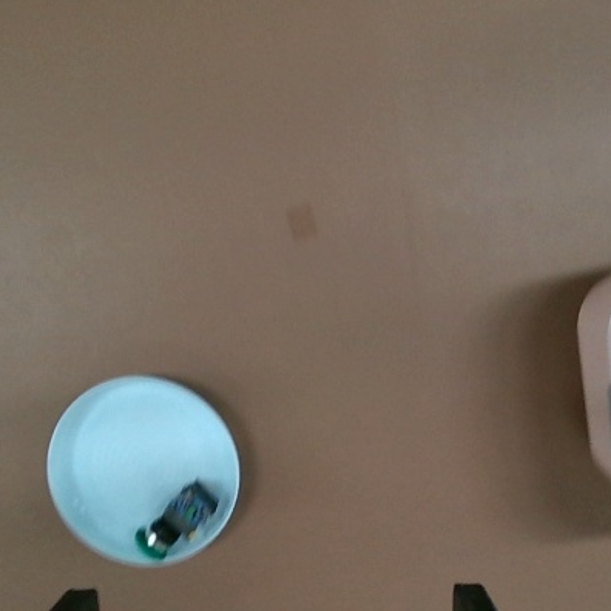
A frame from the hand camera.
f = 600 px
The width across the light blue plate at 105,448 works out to 0.19 m.
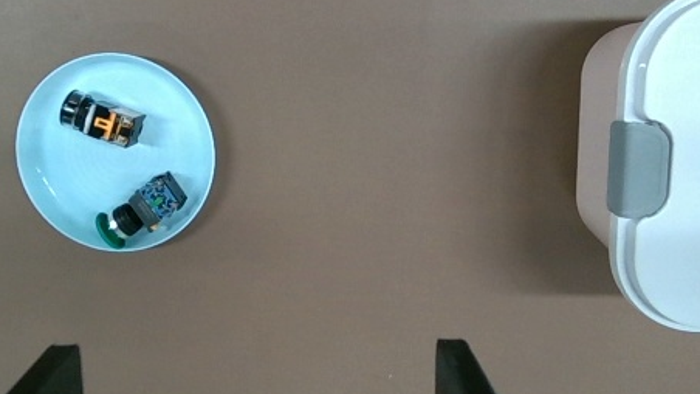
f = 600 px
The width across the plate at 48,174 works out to 0.19 m.
